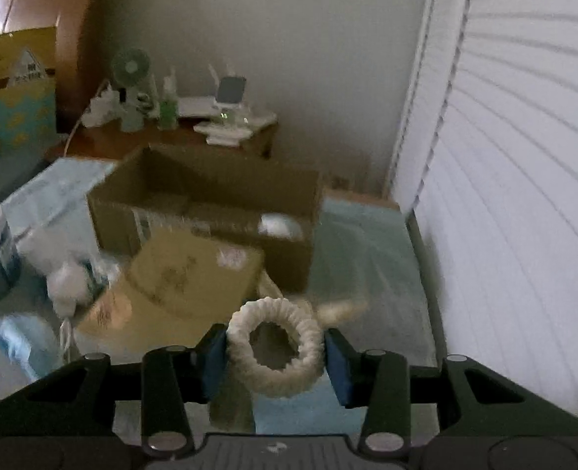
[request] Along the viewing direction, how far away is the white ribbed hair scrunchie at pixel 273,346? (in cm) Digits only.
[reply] 28
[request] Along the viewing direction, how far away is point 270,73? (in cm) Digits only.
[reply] 93
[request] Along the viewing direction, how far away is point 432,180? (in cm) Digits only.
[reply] 47
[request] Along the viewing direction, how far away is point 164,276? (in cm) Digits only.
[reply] 25
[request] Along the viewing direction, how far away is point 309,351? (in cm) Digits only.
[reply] 13
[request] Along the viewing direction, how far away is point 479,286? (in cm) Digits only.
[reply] 28
